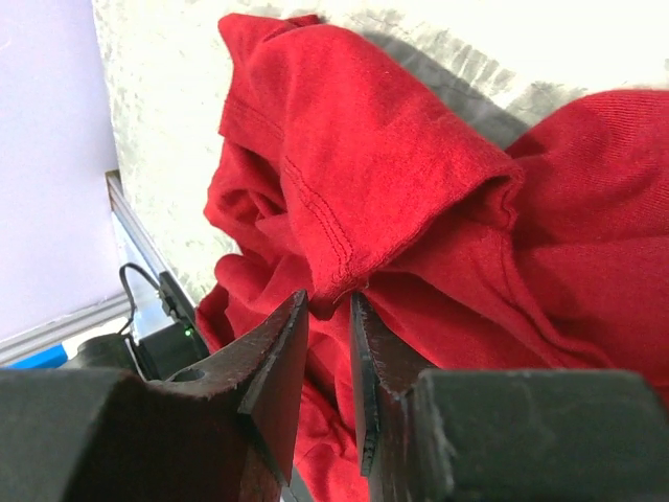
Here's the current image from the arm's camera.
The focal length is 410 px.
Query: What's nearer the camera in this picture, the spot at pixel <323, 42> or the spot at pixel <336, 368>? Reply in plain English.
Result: Looks like the spot at pixel <323, 42>.
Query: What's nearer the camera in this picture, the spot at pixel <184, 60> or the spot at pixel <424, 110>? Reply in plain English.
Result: Looks like the spot at pixel <424, 110>.
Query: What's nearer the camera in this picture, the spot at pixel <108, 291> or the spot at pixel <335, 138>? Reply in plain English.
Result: Looks like the spot at pixel <335, 138>.
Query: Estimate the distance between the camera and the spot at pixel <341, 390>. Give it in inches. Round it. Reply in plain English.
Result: About 11 inches.
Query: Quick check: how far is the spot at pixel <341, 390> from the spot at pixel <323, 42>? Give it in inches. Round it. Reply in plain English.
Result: The distance is about 8 inches.
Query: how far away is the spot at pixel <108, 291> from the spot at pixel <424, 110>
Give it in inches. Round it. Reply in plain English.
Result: About 33 inches.
